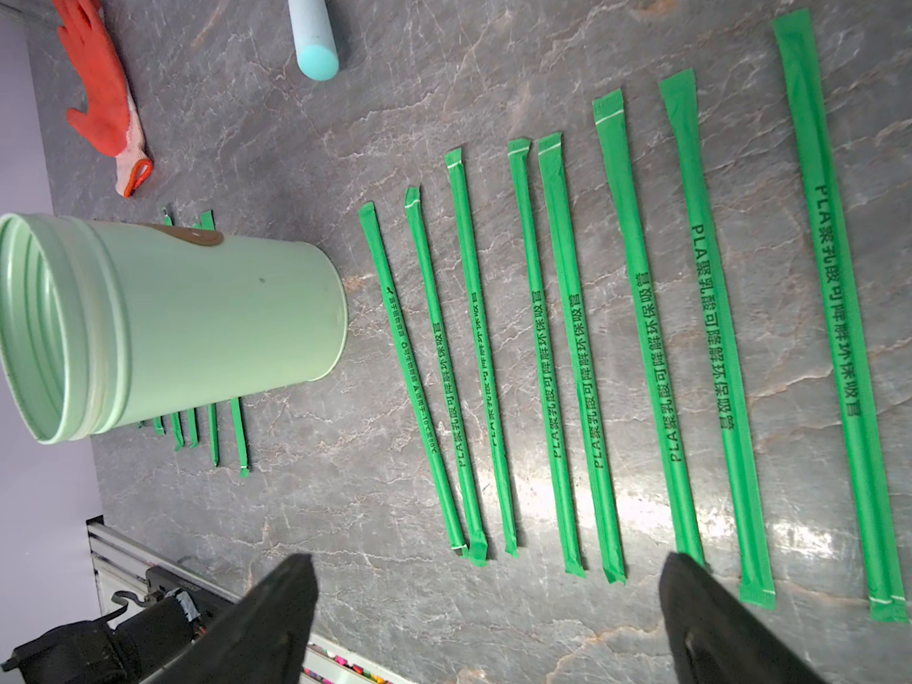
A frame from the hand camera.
the mint-green cup distance (gripper tips): 20.6 cm
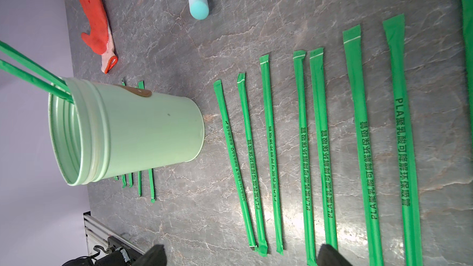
the mint-green cup distance (gripper tips): 17.1 cm
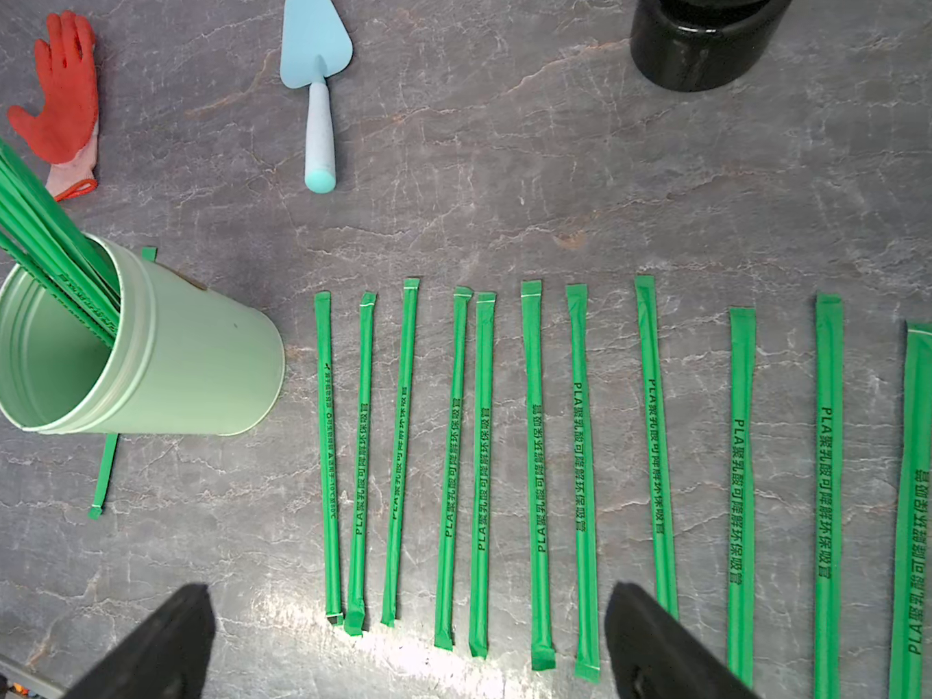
the mint-green cup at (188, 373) distance (gripper tips): 25.0 cm
